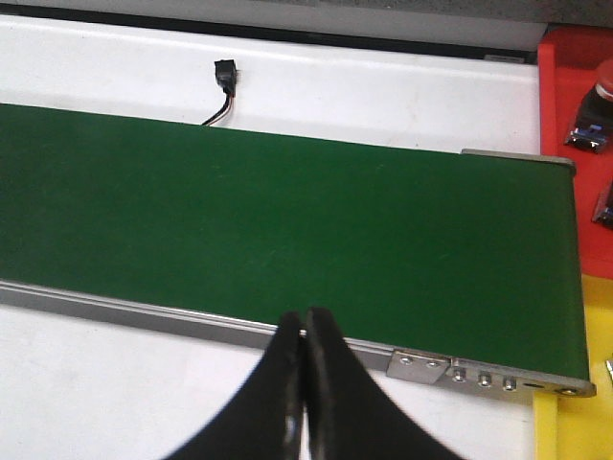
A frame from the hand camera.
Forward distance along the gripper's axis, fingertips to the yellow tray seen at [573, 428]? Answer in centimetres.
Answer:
The yellow tray seen at [573, 428]: 15 cm.
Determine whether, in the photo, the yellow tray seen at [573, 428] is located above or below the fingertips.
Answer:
In the photo, the yellow tray seen at [573, 428] is below the fingertips.
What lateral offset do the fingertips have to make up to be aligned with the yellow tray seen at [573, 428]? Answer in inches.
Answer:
Roughly 7 in right.
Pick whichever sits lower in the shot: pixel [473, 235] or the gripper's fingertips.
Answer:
In the shot, the gripper's fingertips appear lower than pixel [473, 235].
